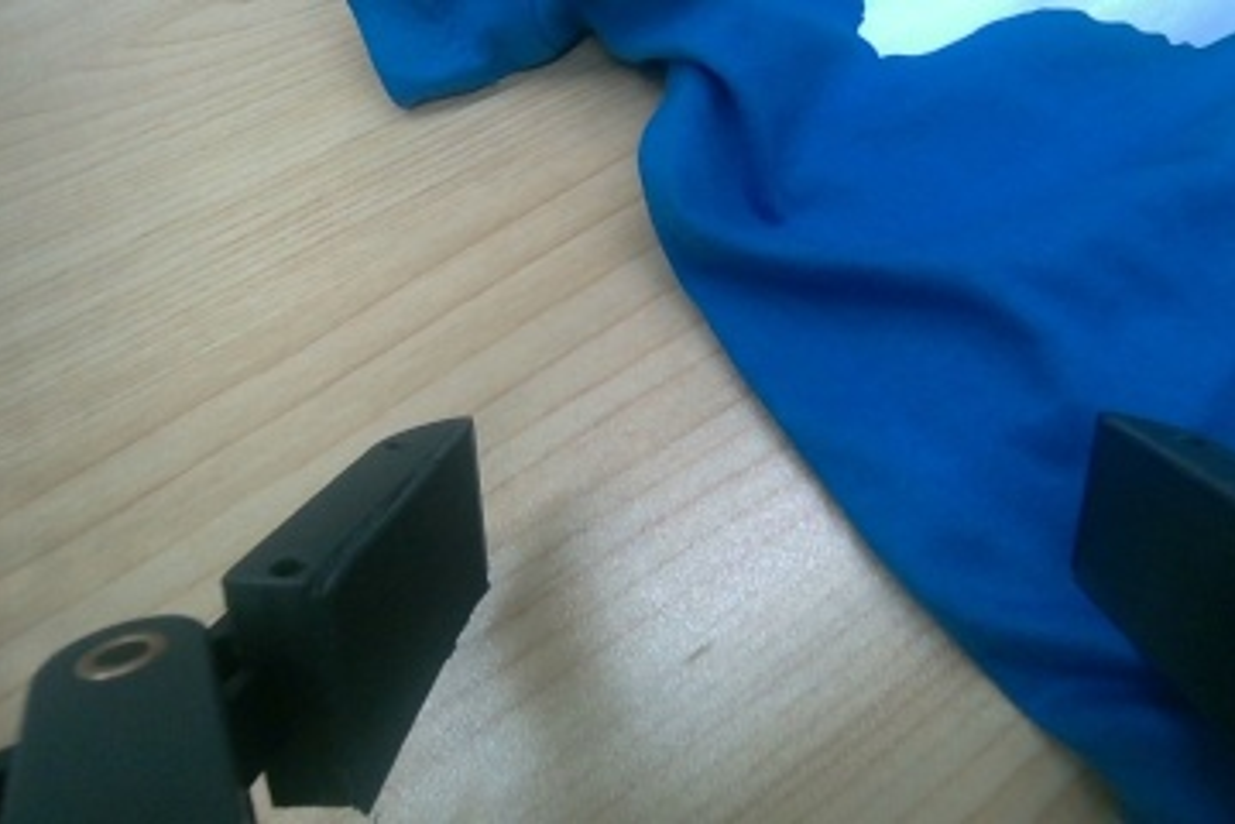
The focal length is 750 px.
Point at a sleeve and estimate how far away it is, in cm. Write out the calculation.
Position in the image: (444, 42)
Edges: (372, 53), (564, 53)
Size in pixels = 564 - 372 = 192 px
True size ~ 3.8 cm
Depth = focal length * true size / size in pixels = 750 * 3.8 / 192 = 14.8 cm
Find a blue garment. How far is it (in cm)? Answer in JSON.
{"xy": [1065, 218], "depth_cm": 10.5}
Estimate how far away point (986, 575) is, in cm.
10.1
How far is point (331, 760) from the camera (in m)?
0.064
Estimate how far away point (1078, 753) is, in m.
0.093
